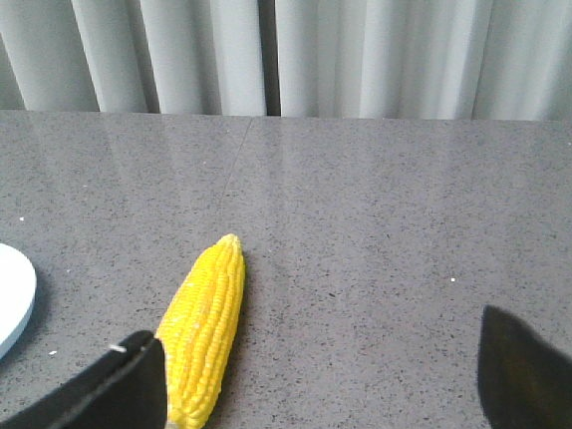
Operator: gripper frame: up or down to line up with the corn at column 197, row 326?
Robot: Down.
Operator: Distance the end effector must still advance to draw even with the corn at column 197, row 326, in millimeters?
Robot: Approximately 179 mm.
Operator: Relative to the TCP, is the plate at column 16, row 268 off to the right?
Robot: No.
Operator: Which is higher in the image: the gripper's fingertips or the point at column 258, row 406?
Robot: The gripper's fingertips.
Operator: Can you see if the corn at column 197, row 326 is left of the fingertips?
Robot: Yes.
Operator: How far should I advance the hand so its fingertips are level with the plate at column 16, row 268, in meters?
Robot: Approximately 0.273 m.
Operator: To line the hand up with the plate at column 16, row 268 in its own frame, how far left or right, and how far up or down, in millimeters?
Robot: 253 mm to the left, 105 mm down.
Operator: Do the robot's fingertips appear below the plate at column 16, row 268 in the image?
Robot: Yes.
